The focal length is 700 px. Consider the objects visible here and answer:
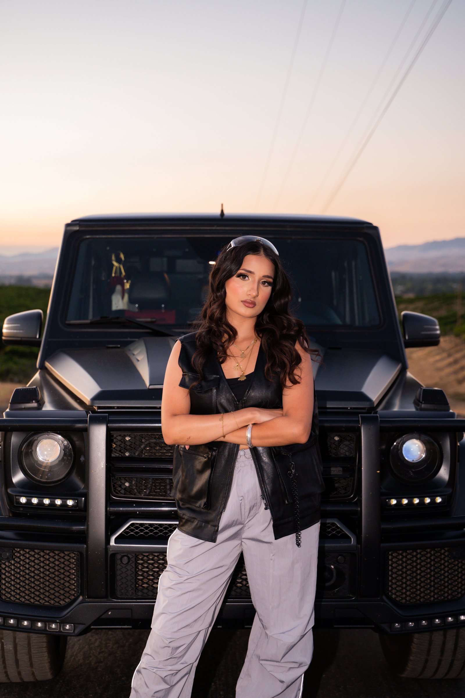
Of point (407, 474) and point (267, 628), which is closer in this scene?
point (267, 628)

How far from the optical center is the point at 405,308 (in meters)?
71.8

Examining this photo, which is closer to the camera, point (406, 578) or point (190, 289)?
point (406, 578)

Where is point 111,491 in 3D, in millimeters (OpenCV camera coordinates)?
(-474, 559, 2725)

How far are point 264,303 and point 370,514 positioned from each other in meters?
0.98

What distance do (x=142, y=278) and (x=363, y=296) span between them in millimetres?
1262

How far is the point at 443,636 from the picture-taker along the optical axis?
3.06 m

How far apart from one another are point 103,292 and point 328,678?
7.49ft

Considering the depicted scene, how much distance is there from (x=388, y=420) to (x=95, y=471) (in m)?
1.16

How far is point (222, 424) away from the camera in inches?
87.0

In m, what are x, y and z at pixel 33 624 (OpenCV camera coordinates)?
(-0.77, 1.07, 2.70)

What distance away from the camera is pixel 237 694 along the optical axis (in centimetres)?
252

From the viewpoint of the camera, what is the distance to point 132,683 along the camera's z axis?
7.71 feet

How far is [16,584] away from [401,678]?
184 cm

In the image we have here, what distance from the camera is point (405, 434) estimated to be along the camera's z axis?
283 centimetres

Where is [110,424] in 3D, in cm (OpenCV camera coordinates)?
(-47, 29, 266)

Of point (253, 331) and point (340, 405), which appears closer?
point (253, 331)

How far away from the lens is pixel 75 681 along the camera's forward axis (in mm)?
3203

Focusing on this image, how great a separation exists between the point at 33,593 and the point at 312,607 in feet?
3.59

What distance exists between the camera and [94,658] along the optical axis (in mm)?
3447

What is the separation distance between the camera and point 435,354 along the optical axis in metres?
30.3

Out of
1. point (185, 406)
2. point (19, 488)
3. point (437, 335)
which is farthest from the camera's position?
point (437, 335)

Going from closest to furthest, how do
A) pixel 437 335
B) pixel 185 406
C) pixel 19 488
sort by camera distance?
1. pixel 185 406
2. pixel 19 488
3. pixel 437 335
